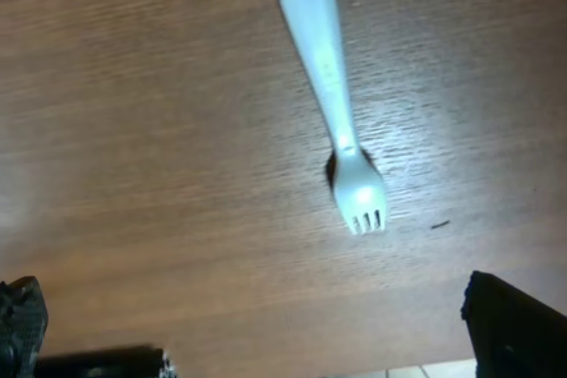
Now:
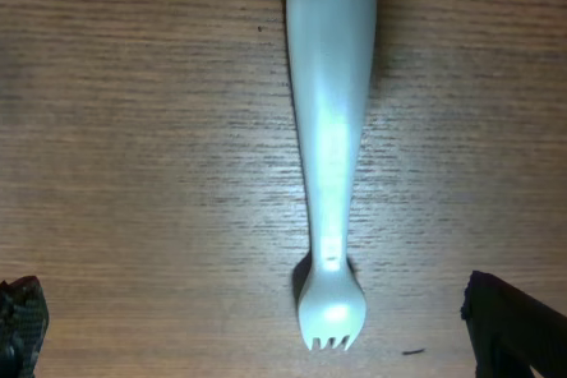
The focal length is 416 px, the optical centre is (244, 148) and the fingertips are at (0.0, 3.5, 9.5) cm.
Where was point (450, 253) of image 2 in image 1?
[440, 132]
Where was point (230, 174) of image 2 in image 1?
[264, 100]
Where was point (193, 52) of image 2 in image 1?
[223, 21]
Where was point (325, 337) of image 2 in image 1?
[359, 215]
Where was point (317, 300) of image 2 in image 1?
[345, 184]
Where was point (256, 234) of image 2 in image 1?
[292, 142]
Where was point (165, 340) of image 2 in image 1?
[245, 243]
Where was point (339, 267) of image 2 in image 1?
[355, 155]
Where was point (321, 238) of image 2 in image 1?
[335, 135]
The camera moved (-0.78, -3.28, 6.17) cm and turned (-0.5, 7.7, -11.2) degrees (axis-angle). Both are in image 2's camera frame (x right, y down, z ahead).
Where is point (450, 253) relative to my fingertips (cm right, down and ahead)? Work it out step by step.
Match in image 1: (440, 132)
Lens distortion: small
With the camera's turn undone = (440, 132) rotated by (0.5, -7.7, 11.2) degrees = (375, 160)
Parallax in y = 160 - 253 = -93 px
Pixels from centre = 160 - 148 = 12 px
Depth = (focal length · move down - pixels from centre · move ahead) / parallax = (416 · (-3.28) - 12 · 6.17) / (-93) = (-1364.48 - 74.04) / (-93) = -1438.52 / (-93) = 15.5 cm
Right of the camera = (x - centre x) · depth / focal length = (450 - 244) · 15.5 / 416 = 7.7 cm
Down from the camera = (y - centre y) · depth / focal length = (253 - 148) · 15.5 / 416 = 3.9 cm
From the fingertips = (right, down, depth) - fingertips = (7.7, 3.9, 15.5) - (0.0, 3.5, 9.5) = (7.7, 0.4, 6.0) cm
Would the fingertips close on that exact spot? no
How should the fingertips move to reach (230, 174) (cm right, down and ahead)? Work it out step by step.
Match in image 1: (264, 100)
Lens distortion: small
With the camera's turn undone = (264, 100) rotated by (0.5, -7.7, 11.2) degrees = (218, 96)
Parallax in y = 96 - 174 = -78 px
Pixels from centre = 96 - 148 = -52 px
Depth = (focal length · move down - pixels from centre · move ahead) / parallax = (416 · (-3.28) - (-52) · 6.17) / (-78) = (-1364.48 - (-320.84)) / (-78) = -1043.64 / (-78) = 13.4 cm
Right of the camera = (x - centre x) · depth / focal length = (230 - 244) · 13.4 / 416 = -0.5 cm
Down from the camera = (y - centre y) · depth / focal length = (174 - 148) · 13.4 / 416 = 0.8 cm
From the fingertips = (right, down, depth) - fingertips = (-0.5, 0.8, 13.4) - (0.0, 3.5, 9.5) = (-0.5, -2.7, 3.9) cm
Would the fingertips close on that exact spot? no
